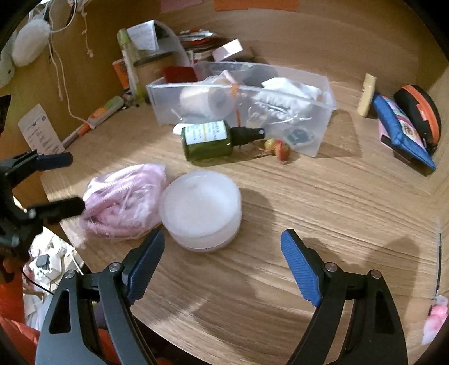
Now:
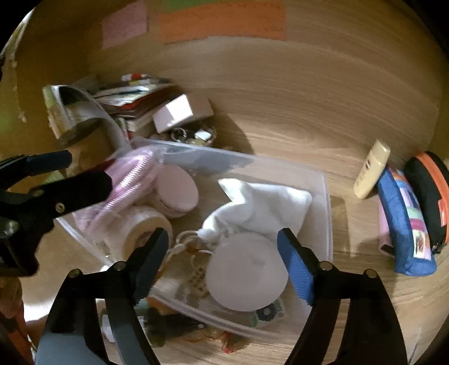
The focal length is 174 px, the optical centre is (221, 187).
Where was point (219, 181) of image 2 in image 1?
[262, 83]
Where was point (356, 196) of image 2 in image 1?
[359, 114]
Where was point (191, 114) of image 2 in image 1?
[241, 49]
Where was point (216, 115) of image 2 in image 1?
[255, 57]
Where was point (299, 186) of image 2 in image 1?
[313, 85]
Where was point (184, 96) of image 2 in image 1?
[235, 40]
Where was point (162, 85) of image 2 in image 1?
[217, 35]
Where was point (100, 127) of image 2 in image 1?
[172, 56]
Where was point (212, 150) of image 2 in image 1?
[259, 64]
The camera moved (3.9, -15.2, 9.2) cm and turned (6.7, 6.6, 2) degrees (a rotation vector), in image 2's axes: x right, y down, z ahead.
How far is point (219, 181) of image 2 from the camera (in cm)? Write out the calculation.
Same point in image 1: (262, 83)
Lens distortion: too large to triangulate
Depth ≈ 20.8 cm
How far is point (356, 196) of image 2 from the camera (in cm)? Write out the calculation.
Same point in image 1: (359, 114)
Lens distortion: too large to triangulate
Depth ≈ 23.0 cm
